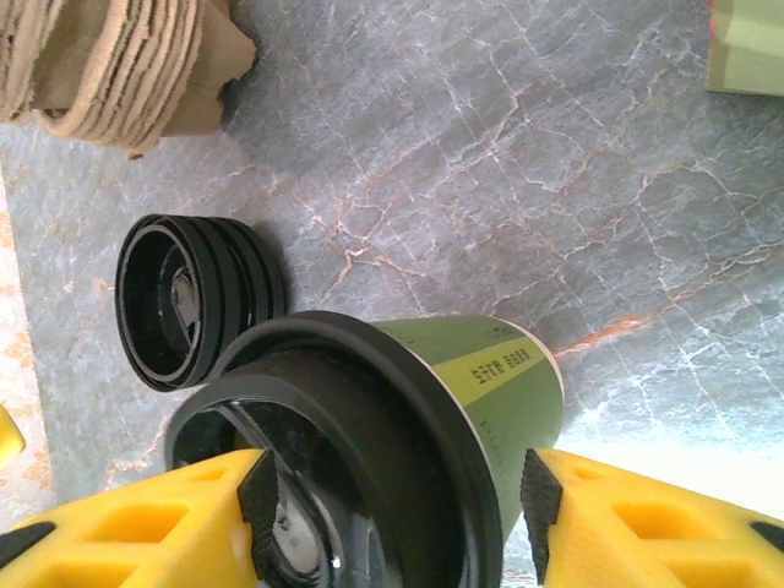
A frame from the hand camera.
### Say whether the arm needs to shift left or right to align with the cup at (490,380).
Right.

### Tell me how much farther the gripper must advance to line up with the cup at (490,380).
Approx. 1.3 in.

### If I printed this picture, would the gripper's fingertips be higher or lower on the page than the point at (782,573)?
Higher.

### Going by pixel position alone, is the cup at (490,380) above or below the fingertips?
Above.

